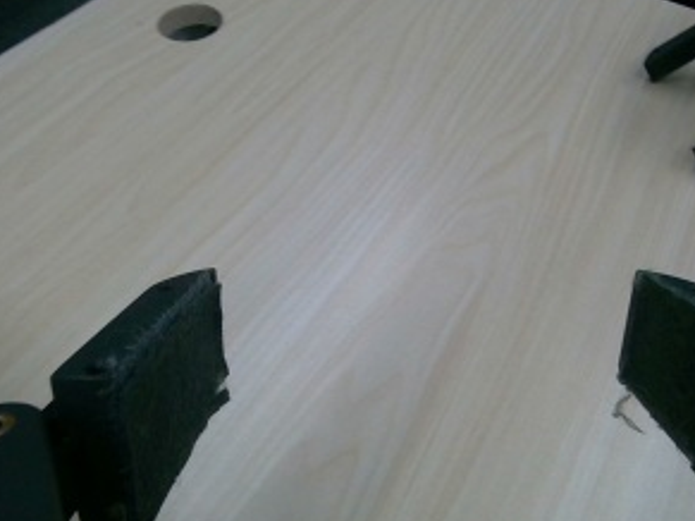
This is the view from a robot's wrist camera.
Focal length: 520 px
**Question:** Along the viewing direction, how far away is the surface at (17, 347), in centimetres?
**Answer:** 26.4 centimetres

**Question:** What's the depth of the surface at (318, 223) in this frame, in centimetres?
**Answer:** 30.3 centimetres

**Question:** Say which is more distant from the camera: the surface at (328, 335) or the surface at (686, 15).
**Answer:** The surface at (686, 15)

**Question:** The surface at (337, 440) is how far from the camera, in centimetres?
**Answer:** 23.6 centimetres

